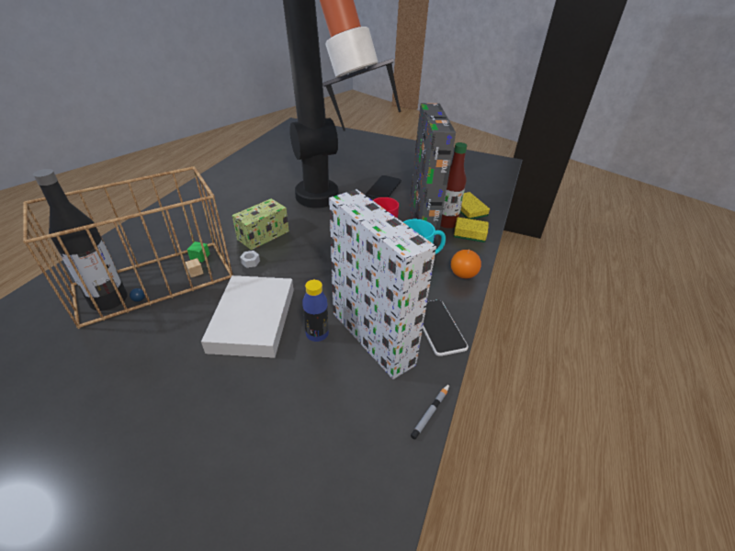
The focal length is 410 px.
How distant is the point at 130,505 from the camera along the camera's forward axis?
1.946ft

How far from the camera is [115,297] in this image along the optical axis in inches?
34.75

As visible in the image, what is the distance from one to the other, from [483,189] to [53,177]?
1122mm

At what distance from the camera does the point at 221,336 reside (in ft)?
2.594

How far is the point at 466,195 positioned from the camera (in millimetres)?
1264

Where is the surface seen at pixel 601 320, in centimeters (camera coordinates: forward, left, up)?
(189.8, -107.3, -20.4)

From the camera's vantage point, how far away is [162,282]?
0.958m

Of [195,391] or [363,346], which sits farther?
[363,346]

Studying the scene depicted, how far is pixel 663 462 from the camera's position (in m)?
1.392

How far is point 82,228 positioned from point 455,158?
825 mm

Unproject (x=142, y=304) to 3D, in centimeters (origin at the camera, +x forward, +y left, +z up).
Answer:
(89.2, 48.4, -6.2)

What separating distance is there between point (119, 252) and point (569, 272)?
201.5 cm

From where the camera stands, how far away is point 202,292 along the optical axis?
0.936 meters

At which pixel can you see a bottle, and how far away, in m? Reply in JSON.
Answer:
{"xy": [80, 246], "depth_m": 0.783}

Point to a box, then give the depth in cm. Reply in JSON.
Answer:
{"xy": [261, 223], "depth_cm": 104.5}

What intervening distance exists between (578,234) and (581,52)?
1.015 meters

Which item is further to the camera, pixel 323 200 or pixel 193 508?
pixel 323 200

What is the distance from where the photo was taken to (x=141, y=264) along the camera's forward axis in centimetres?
99.6
